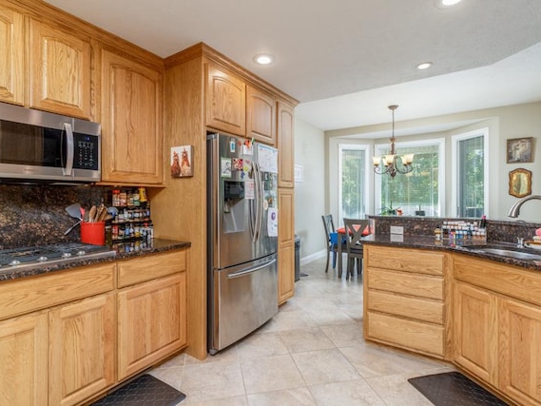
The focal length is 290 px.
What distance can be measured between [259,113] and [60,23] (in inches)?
61.9

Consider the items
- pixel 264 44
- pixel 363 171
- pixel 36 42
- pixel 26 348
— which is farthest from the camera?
pixel 363 171

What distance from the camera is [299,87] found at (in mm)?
2935

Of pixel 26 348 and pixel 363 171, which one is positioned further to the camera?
pixel 363 171

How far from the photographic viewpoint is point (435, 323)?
212 cm

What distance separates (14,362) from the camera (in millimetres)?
1329

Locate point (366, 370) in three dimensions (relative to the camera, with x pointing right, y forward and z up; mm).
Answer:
(688, 2055, -1199)

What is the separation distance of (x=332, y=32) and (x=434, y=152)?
4731mm

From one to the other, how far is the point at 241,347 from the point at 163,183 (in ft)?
4.92

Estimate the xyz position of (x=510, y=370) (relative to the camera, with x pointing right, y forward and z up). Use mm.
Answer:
(1385, 1668, -968)

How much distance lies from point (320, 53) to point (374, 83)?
0.86 meters

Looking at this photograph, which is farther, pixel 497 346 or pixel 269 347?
pixel 269 347

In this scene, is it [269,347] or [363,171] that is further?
[363,171]

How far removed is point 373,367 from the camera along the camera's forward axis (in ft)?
6.86

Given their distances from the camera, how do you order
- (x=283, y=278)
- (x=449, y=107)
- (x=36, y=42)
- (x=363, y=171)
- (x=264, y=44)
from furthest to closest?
(x=363, y=171) → (x=449, y=107) → (x=283, y=278) → (x=264, y=44) → (x=36, y=42)

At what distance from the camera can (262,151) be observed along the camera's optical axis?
8.65 ft

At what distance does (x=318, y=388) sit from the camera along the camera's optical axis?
186 cm

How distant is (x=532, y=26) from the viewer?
1.88 meters

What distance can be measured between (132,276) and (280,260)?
160 centimetres

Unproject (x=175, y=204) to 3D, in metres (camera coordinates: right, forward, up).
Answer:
(-0.77, 2.30, -0.02)

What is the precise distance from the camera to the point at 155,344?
1.99 m

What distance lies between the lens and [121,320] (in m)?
1.78

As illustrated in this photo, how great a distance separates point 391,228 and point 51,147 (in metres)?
2.72
